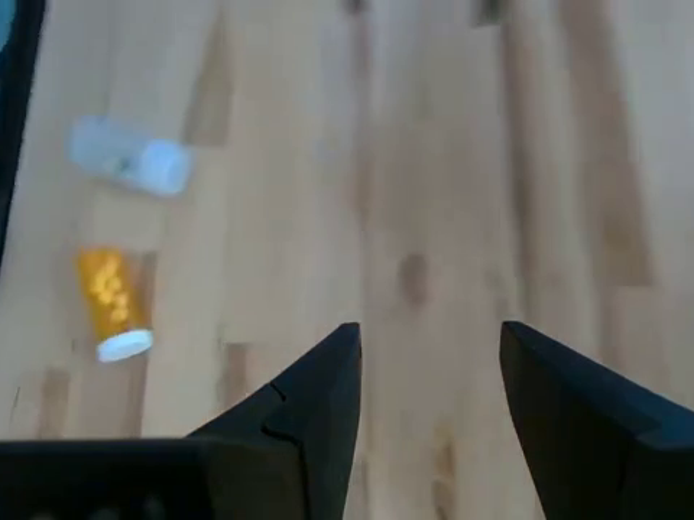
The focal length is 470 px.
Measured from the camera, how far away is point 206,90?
322 mm

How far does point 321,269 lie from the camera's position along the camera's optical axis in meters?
0.285

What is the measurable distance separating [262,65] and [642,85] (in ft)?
0.856

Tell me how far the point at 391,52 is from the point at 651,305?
0.774 feet

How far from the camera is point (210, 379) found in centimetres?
27.4

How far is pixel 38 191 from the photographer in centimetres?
31.1

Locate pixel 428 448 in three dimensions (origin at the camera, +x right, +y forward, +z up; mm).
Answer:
(46, 257, -105)

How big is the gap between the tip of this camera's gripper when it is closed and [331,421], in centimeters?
4.2

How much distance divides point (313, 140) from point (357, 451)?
0.629ft

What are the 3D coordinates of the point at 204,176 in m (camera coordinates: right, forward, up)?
(-0.089, 0.306, 0.053)

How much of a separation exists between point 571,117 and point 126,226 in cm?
29.5

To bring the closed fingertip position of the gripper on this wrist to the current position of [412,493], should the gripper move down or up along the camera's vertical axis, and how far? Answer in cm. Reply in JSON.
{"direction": "down", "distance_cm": 10.9}

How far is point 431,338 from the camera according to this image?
27.1 centimetres

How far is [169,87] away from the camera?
324 millimetres

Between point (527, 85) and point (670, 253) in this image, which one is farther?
point (527, 85)

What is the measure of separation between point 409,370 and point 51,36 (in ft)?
1.081

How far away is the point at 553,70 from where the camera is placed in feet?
1.014

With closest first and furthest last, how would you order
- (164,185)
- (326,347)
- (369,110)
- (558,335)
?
(326,347), (558,335), (164,185), (369,110)

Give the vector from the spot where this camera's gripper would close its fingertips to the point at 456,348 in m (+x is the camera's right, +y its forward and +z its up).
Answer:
(0.042, 0.161, -0.033)

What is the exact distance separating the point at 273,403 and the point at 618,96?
0.332 m

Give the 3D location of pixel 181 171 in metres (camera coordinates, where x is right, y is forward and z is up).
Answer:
(-0.099, 0.295, 0.054)

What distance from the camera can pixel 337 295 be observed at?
281 mm

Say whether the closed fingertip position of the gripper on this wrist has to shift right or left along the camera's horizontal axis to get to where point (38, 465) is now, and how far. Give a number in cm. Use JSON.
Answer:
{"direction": "left", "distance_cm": 4.5}

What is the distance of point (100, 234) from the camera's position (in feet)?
0.989

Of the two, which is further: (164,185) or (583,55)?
(583,55)

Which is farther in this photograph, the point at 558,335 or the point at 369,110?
the point at 369,110

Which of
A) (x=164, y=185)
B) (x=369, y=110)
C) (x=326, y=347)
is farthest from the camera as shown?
(x=369, y=110)
